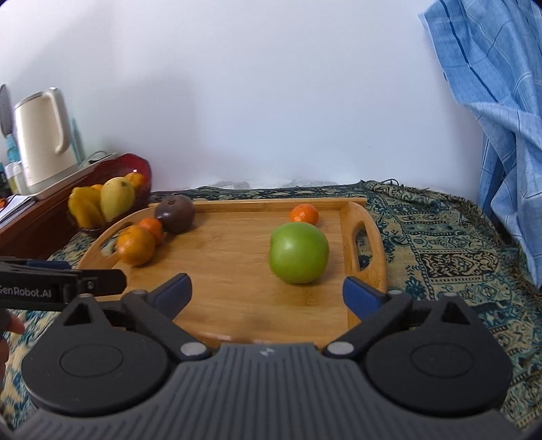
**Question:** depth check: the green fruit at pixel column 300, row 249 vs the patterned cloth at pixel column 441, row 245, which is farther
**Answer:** the patterned cloth

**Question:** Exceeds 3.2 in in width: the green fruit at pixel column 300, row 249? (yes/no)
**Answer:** no

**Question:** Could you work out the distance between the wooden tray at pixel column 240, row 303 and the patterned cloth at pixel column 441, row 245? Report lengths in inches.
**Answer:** roughly 10.3 in

